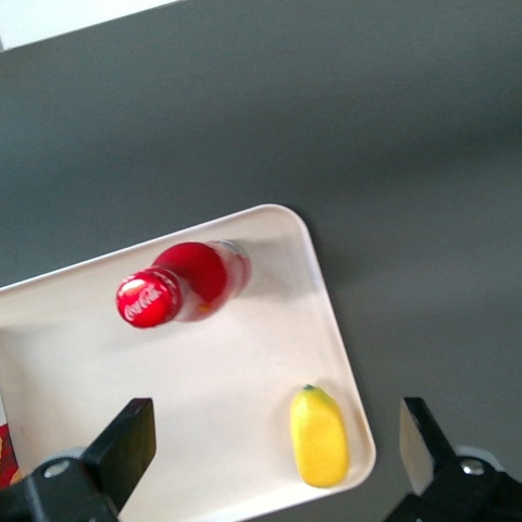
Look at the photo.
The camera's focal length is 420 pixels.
The separation between the fingertips and the bottle at <194, 277> measures 10.7 centimetres.
The separation between the fingertips and the yellow lemon at <320, 440> measures 20.5 centimetres.
The separation between the fingertips and the cream-white tray at <223, 375> measures 23.3 centimetres.
